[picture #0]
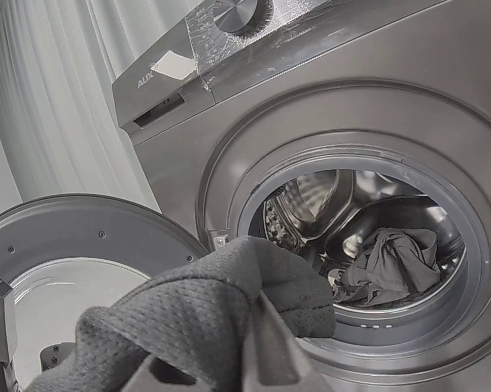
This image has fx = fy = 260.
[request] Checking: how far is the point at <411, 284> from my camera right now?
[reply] 17.7 inches
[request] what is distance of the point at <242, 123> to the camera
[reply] 12.2 inches
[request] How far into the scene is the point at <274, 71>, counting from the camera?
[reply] 10.0 inches
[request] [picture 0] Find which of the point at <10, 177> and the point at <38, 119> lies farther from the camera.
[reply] the point at <10, 177>
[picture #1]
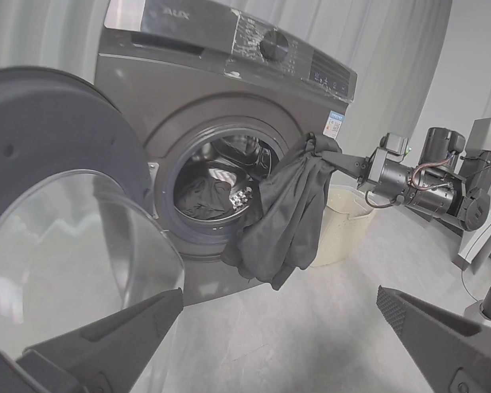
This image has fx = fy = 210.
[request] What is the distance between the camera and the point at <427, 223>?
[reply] 74.0 inches
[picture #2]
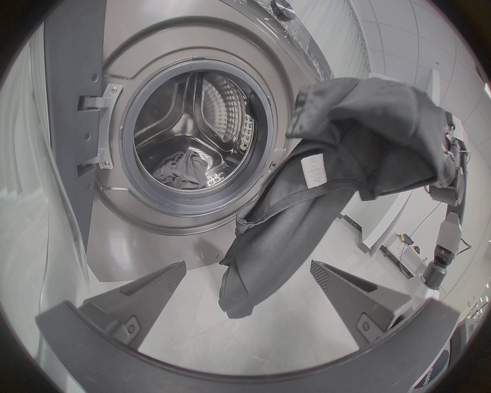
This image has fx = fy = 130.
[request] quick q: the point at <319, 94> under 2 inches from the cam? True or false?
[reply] false
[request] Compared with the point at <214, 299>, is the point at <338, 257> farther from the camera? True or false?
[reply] true
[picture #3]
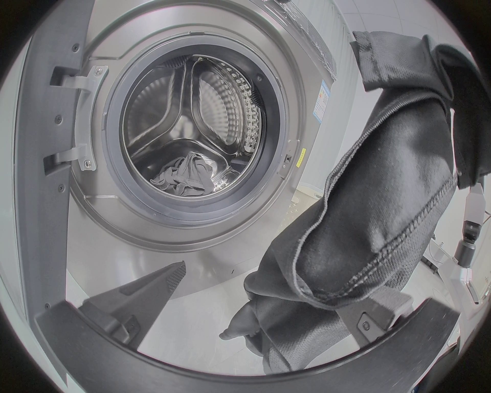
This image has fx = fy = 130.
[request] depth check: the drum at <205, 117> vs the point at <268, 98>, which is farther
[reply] the drum at <205, 117>
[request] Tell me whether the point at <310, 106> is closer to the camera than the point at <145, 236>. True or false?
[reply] false
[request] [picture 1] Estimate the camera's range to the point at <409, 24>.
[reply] 40.3 inches
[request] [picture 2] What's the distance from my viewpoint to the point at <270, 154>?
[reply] 14.0 inches
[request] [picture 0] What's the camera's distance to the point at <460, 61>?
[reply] 6.6 inches
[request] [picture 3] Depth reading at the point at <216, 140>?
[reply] 19.8 inches
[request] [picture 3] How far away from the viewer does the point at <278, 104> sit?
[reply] 9.2 inches
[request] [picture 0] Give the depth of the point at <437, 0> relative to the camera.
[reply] 6.0 inches
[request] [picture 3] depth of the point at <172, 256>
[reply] 9.6 inches
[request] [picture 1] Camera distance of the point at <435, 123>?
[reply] 64.6 inches
